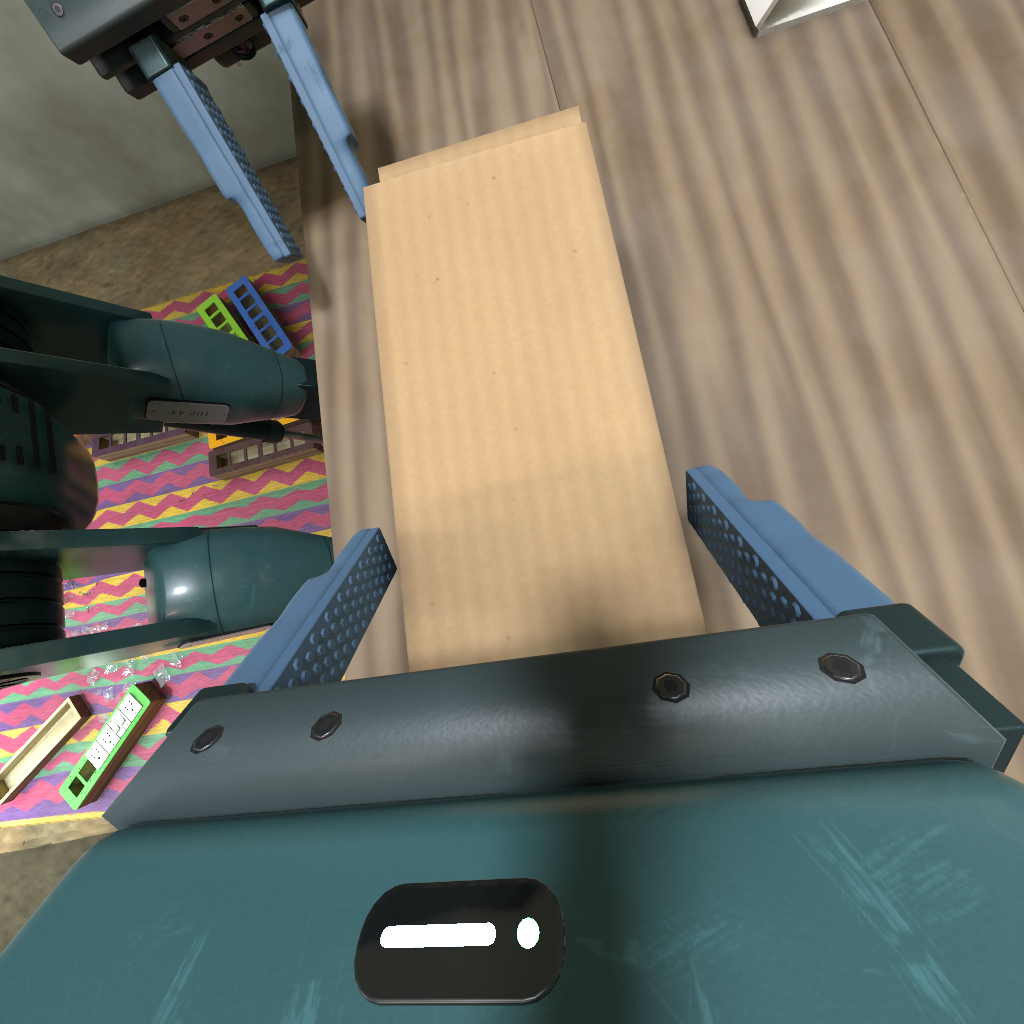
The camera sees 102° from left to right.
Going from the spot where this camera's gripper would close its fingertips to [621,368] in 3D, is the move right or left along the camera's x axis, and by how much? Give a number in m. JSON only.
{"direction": "right", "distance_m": 0.032}

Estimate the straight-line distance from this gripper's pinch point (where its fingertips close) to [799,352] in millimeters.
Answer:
163

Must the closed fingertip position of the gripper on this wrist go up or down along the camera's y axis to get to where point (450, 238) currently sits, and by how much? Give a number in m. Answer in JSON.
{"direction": "up", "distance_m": 0.115}

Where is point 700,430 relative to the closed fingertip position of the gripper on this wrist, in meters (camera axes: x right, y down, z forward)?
(0.086, -0.044, 0.050)

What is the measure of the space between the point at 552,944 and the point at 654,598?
4.15 inches

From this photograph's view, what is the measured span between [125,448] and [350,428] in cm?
146.5

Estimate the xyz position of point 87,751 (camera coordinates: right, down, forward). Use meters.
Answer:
(-1.108, 0.625, 1.081)

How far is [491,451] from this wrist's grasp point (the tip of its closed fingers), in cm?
3.0

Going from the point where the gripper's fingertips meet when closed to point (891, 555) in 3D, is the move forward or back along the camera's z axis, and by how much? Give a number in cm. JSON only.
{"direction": "forward", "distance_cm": 2.7}

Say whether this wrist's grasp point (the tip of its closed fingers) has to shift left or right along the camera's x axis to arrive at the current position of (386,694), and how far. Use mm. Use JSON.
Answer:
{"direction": "left", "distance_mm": 26}

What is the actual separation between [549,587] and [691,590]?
1.75 inches

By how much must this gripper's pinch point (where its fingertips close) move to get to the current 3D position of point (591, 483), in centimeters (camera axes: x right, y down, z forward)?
(2.1, -1.4, -1.2)

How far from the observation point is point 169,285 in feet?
4.559

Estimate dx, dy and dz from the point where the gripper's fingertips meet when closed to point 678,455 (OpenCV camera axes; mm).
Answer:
(75, -32, 49)

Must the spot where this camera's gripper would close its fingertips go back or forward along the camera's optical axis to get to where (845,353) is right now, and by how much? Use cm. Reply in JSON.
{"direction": "forward", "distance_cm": 4.5}

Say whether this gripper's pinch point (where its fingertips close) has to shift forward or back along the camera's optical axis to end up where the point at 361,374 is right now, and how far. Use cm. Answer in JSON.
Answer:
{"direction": "forward", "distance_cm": 8.8}

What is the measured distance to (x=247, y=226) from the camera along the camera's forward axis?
137.7 centimetres

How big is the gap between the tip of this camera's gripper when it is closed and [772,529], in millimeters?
77

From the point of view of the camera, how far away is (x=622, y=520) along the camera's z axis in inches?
5.40

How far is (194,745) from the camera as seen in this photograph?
65 mm
